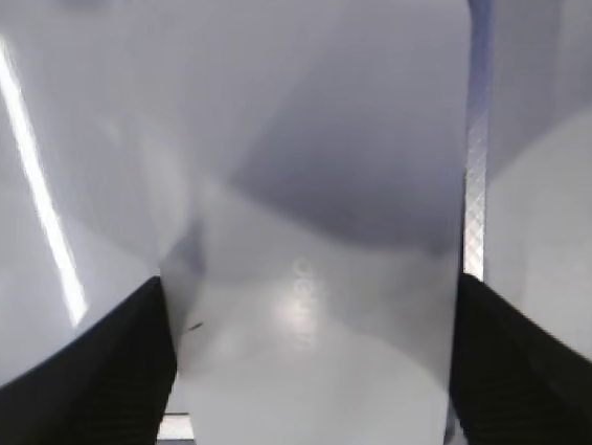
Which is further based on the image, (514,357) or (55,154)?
(55,154)

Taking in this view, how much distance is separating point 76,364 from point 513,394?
0.230ft

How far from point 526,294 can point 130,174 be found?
12.0cm

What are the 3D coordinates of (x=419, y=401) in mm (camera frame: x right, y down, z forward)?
(29, 41, 120)

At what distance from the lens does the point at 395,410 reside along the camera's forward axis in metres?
0.122

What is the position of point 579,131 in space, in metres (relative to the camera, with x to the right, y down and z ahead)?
(0.074, -0.024, 0.131)

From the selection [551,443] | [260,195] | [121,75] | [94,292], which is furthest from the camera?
[94,292]

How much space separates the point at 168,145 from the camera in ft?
0.307

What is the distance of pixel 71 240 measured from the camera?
0.148 m

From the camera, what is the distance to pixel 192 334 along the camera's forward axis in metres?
0.113

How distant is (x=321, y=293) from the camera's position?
10.6cm

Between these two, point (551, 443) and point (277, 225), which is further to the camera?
point (277, 225)

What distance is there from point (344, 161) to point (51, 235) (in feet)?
0.316

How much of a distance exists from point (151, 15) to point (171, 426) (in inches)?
5.35

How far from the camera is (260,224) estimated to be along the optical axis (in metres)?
0.099

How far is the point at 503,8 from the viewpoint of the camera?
120mm

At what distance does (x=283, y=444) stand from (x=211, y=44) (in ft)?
0.311

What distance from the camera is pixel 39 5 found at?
0.394 ft

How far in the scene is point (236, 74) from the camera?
0.286 ft

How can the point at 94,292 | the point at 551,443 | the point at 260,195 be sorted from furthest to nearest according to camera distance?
the point at 94,292
the point at 260,195
the point at 551,443

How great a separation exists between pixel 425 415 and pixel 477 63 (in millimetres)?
84

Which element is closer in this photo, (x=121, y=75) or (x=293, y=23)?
(x=293, y=23)

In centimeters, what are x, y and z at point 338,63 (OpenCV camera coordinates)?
(0.7, -2.7, 8.6)
